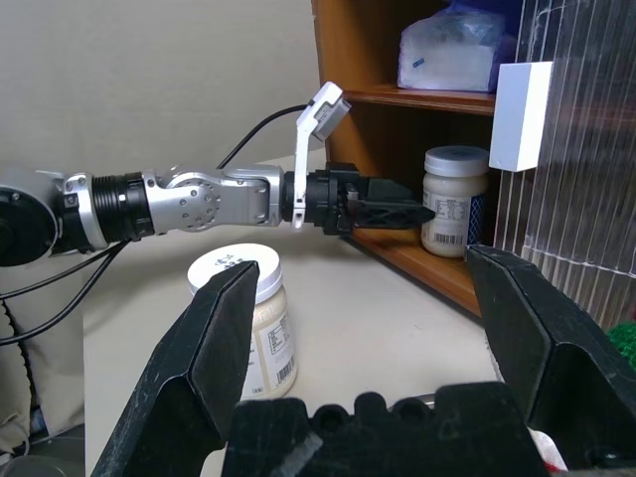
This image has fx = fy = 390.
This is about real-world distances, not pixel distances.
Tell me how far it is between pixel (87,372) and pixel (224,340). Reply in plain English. ~8.8 in
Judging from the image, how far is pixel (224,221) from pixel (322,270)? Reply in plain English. It comes to 4.2 in.
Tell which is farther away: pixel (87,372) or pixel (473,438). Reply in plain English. Pixel (87,372) lies farther out.
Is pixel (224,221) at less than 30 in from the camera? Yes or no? yes
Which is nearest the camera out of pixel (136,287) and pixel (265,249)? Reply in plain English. Pixel (265,249) is closer.
